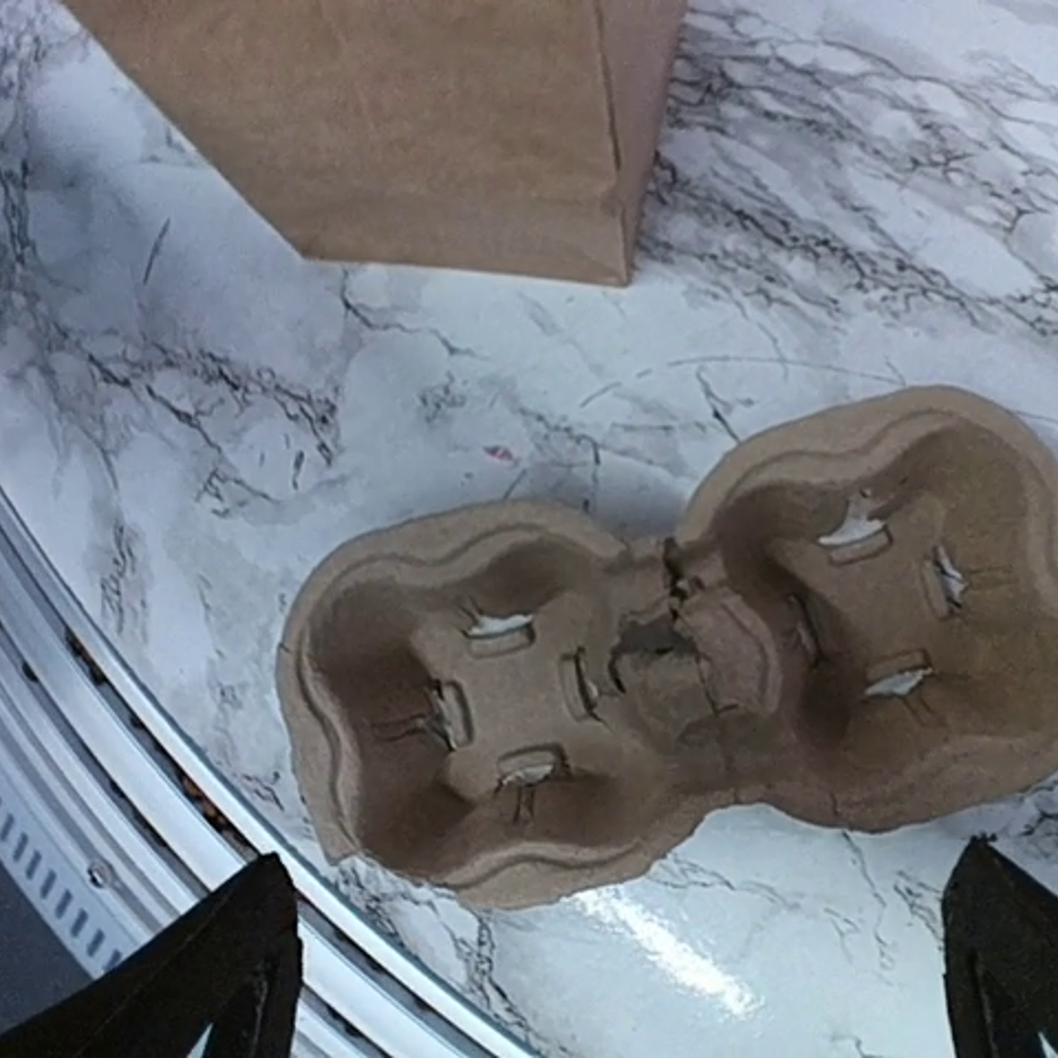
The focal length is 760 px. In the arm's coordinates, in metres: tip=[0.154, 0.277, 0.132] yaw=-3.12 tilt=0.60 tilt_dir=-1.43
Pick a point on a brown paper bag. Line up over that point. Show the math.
Brown paper bag: pixel (452, 133)
Going straight down, the gripper lands at: (649, 777)
Offset right in the image ≈ -0.042 m
Offset up in the image ≈ 0.152 m
Image right, in the arm's axes = (cos(yaw), sin(yaw)) = (cos(-3.12), sin(-3.12)) = (-1.000, -0.022)
Image up, in the arm's axes = (-sin(yaw), cos(yaw)) = (0.022, -1.000)
Move = offset right · image right + offset up · image up = -0.042 · (-1.000, -0.022) + 0.152 · (0.022, -1.000) = (0.045, -0.151) m
New position = tip + move = (0.154, 0.277) + (0.045, -0.151) = (0.199, 0.126) m
Distance to move = √(0.045² + (-0.151)²) = 0.158 m
Already lined up (within 0.02 m)? 0.158 ≥ 0.02, so no
